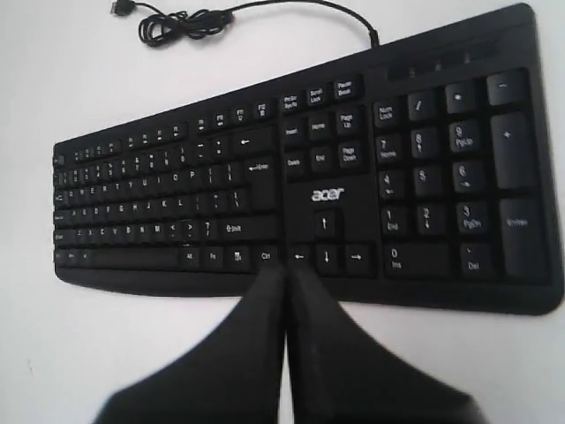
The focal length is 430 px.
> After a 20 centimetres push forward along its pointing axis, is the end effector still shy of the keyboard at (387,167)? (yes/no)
no
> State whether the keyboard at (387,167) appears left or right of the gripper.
Right, that's it.
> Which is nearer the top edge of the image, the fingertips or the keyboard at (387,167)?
The keyboard at (387,167) is closer to the top edge than the fingertips.
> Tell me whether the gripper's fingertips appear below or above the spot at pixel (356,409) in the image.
The gripper's fingertips appear above the spot at pixel (356,409) in the image.
